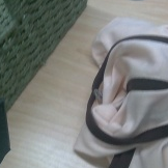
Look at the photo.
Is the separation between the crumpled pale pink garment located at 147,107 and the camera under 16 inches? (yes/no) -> yes
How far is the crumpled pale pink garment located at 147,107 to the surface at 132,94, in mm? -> approx. 16 millimeters
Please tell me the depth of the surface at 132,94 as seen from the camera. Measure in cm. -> approx. 16.9 centimeters
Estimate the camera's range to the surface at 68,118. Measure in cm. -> approx. 23.0 centimeters
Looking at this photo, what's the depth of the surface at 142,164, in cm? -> approx. 16.5 centimeters
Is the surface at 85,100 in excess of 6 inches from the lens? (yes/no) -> yes
